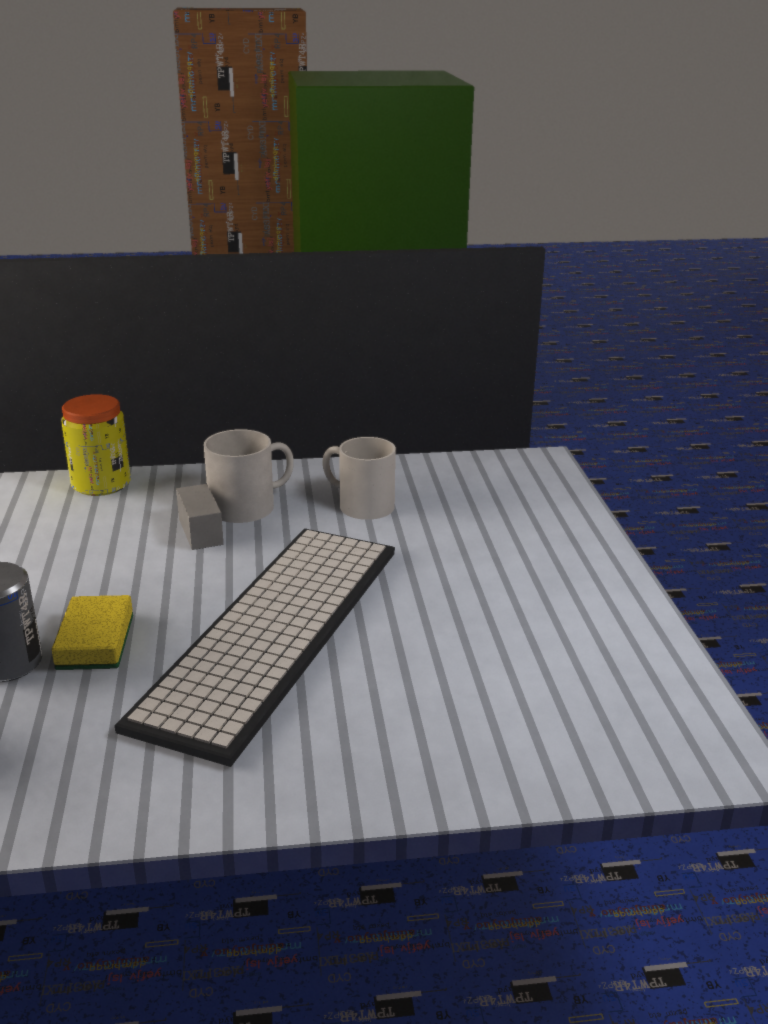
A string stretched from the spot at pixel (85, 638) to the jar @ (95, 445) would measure 0.40 m.
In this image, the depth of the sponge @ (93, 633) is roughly 1.13 m.
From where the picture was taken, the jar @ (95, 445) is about 1.44 m away.
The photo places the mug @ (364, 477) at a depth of 1.40 m.
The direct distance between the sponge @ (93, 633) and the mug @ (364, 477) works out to 0.43 m.
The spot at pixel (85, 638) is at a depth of 1.12 m.
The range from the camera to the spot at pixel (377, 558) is 1.31 m.
